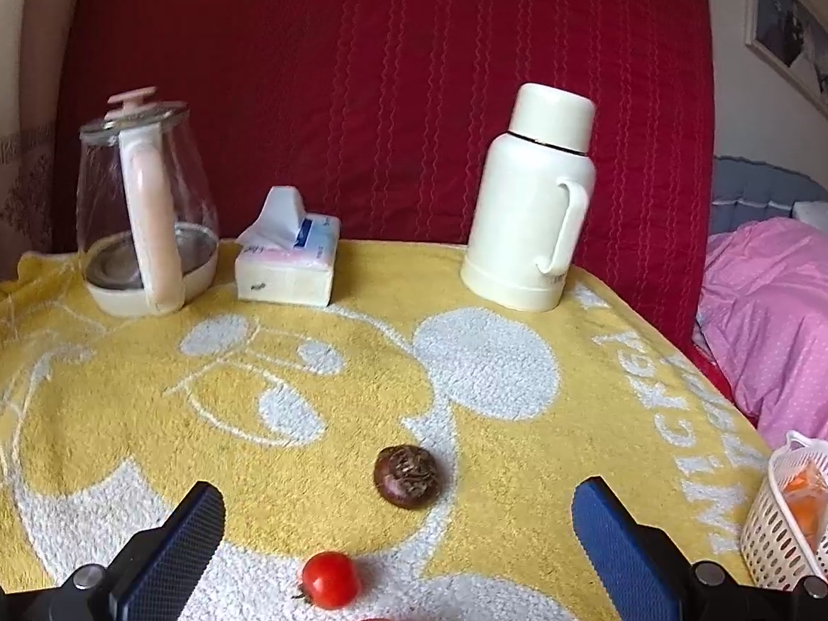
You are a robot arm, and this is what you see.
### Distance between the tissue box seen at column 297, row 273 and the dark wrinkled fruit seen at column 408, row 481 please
Around 9.3 inches.

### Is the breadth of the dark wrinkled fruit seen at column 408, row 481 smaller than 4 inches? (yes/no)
Yes.

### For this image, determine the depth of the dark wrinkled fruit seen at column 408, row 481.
Around 9.5 inches.

